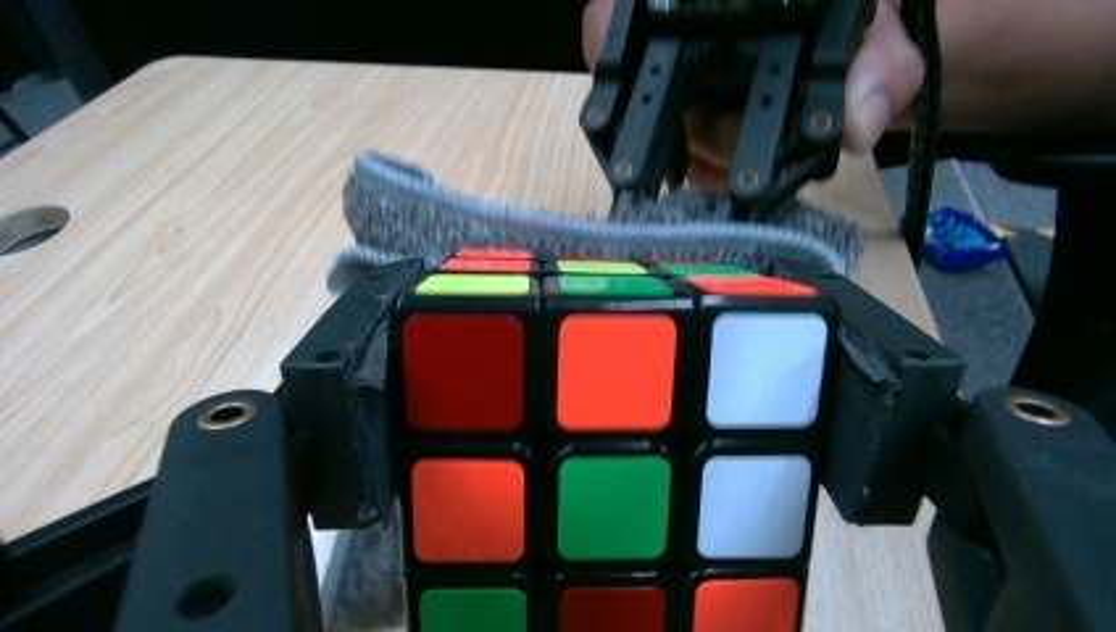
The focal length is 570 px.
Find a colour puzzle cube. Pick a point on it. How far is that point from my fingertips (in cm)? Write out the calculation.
Where the fingertips would meet: pixel (609, 348), depth ~ 11.2 cm
Colour puzzle cube: pixel (609, 388), depth ~ 7.7 cm
Ahead = object depth - fingertip depth = 7.7 - 11.2 = -3.5 cm
Right of the fingertips ~ -0.3 cm
Down from the fingertips ~ 0.3 cm
Total distance = sqrt(ahead**2 + right**2 + down**2) = sqrt((-3.5)**2 + (-0.3)**2 + 0.3**2) = 3.5 cm
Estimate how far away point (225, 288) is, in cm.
30.3
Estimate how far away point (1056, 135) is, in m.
0.318
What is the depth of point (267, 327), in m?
0.282
